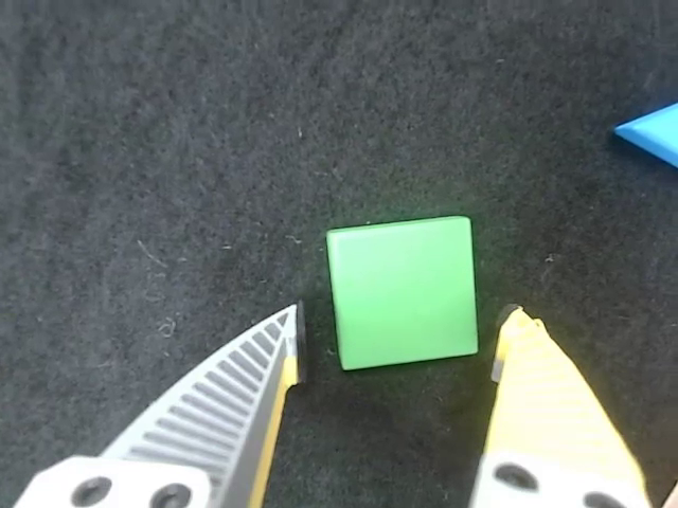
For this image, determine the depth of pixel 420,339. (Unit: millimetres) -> The depth is 129 millimetres.
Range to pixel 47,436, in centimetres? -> Approximately 13 centimetres.
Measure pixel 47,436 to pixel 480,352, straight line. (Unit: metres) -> Close to 0.13 metres.
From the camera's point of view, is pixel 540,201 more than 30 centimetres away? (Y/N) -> N
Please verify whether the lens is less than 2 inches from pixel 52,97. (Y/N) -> N
